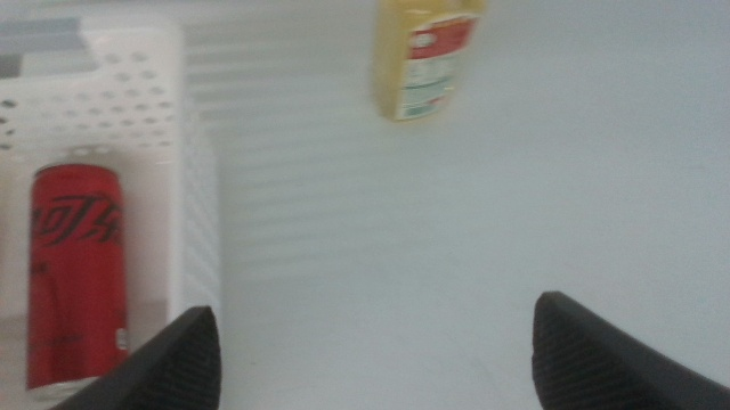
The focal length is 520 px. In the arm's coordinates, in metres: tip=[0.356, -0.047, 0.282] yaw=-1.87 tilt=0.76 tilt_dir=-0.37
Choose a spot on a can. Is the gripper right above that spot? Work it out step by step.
Can: at (74, 273)
Going straight down, the gripper lands at: (352, 393)
Offset right in the image ≈ -0.164 m
Offset up in the image ≈ 0.067 m
Image right, in the arm's axes = (cos(yaw), sin(yaw)) = (cos(-1.87), sin(-1.87)) = (-0.295, -0.956)
Image up, in the arm's axes = (-sin(yaw), cos(yaw)) = (0.956, -0.295)
Move = offset right × image right + offset up × image up = -0.164 × (-0.295, -0.956) + 0.067 × (0.956, -0.295) = (0.112, 0.137) m
Goal = tip + move = (0.356, -0.047) + (0.112, 0.137) = (0.468, 0.090) m
Length of the move = √(0.112² + 0.137²) = 0.177 m
Lined up (within 0.02 m)? 0.177 ≥ 0.02, so no
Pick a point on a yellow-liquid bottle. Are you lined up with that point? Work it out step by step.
Yellow-liquid bottle: at (428, 57)
Going straight down, the gripper lands at: (352, 393)
Offset right in the image ≈ 0.050 m
Offset up in the image ≈ 0.205 m
Image right, in the arm's axes = (cos(yaw), sin(yaw)) = (cos(-1.87), sin(-1.87)) = (-0.295, -0.956)
Image up, in the arm's axes = (-sin(yaw), cos(yaw)) = (0.956, -0.295)
Move = offset right × image right + offset up × image up = 0.050 × (-0.295, -0.956) + 0.205 × (0.956, -0.295) = (0.181, -0.108) m
Goal = tip + move = (0.356, -0.047) + (0.181, -0.108) = (0.537, -0.155) m
Length of the move = √(0.181² + (-0.108)²) = 0.211 m
Lined up (within 0.02 m)? 0.211 ≥ 0.02, so no
